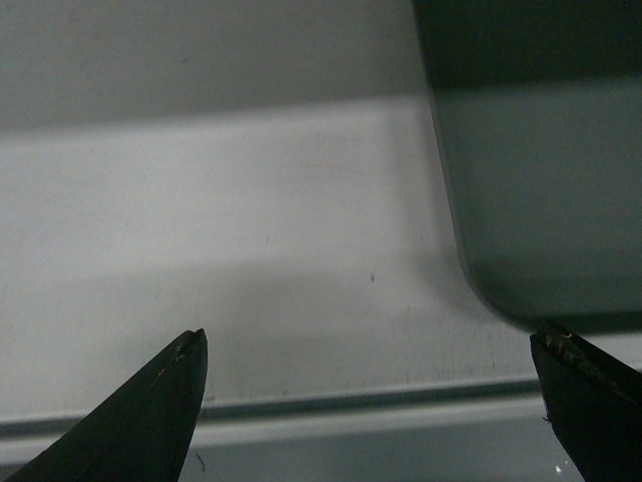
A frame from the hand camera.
> Which way should you move, and how far in each direction, so you point directly at the tray at pixel (542,171)?
Options: right: 8 cm, then up: 1 cm | left: 8 cm, then up: 1 cm
right: 8 cm, then up: 1 cm
> how far do the fingers have to go forward to get to the tray at pixel (542,171)
Options: 5 cm | 1 cm | 3 cm | 9 cm
9 cm
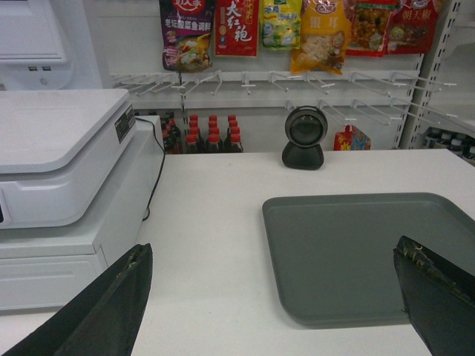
> how far do the fingers have to go forward to get to the white register at pixel (59,156)
Options: 11 cm | 18 cm
18 cm
